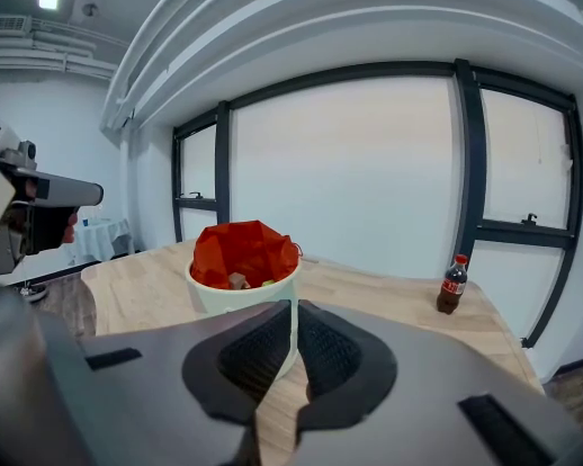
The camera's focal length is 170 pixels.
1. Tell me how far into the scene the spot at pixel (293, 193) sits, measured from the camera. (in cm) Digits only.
111.8
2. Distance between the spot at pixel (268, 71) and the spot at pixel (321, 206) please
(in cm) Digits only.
92.5
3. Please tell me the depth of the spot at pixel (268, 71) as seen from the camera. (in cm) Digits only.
77.7
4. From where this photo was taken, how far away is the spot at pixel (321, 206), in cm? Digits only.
104.4
